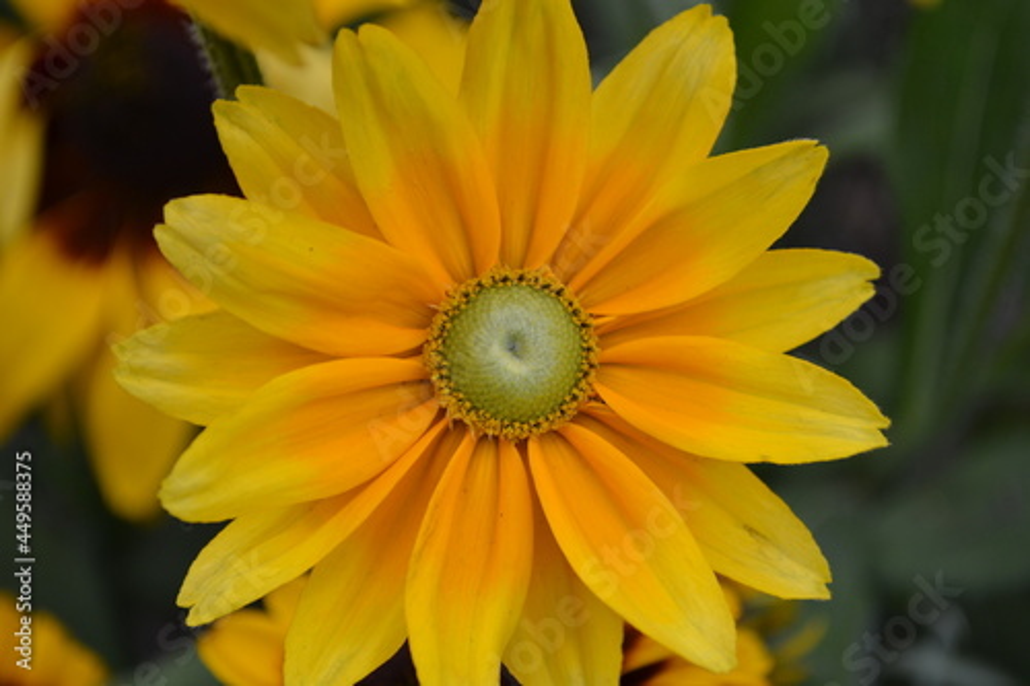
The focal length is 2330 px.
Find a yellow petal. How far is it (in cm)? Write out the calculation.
Pixel: (736, 400)
Edges: (598, 373), (886, 425)
Span in the image = sqrt((886 - 598)^2 + (425 - 373)^2) = 293 px
Physical span ≈ 3.6 cm
Distance = focal length * physical span / span in the image = 2330 * 3.6 / 293 = 28.6 cm
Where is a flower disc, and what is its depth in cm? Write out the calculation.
Pixel: (511, 353)
Edges: (431, 334), (592, 373)
Span in the image = sqrt((592 - 431)^2 + (373 - 334)^2) = 166 px
Physical span ≈ 2.1 cm
Distance = focal length * physical span / span in the image = 2330 * 2.1 / 166 = 29.5 cm
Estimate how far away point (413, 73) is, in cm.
28.1
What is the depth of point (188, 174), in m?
0.376
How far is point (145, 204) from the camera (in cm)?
37.3
